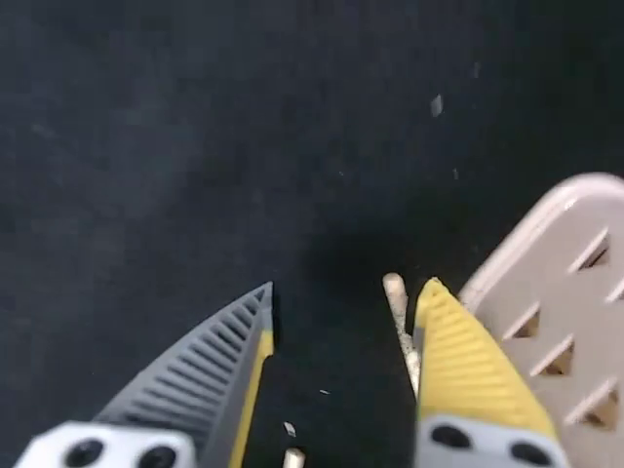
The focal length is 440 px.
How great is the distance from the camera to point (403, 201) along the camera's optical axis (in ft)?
0.47

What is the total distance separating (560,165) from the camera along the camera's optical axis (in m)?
0.14

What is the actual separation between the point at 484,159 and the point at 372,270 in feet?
0.17

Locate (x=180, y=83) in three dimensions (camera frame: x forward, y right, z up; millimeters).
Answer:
(129, -38, 44)

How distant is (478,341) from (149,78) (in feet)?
0.38

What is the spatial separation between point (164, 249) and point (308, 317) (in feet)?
0.18

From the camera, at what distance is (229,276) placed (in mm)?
147

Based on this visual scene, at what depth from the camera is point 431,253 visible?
0.15 m

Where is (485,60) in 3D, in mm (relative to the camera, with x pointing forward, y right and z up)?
(133, 52, 52)

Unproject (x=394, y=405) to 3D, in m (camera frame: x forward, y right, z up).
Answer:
(0.170, 0.032, -0.066)

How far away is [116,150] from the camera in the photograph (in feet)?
0.44

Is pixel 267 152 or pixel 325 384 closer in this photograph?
pixel 267 152

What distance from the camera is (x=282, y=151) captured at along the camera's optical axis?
136 mm

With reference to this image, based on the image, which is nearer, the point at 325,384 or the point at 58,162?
the point at 58,162

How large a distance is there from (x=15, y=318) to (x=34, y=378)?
2.4 cm

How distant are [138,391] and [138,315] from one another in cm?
6.6

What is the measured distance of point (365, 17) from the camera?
5.01 inches

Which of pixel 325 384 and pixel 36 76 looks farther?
pixel 325 384

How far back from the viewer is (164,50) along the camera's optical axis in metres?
0.13

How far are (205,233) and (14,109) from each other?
65 millimetres

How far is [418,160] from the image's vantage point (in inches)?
5.48
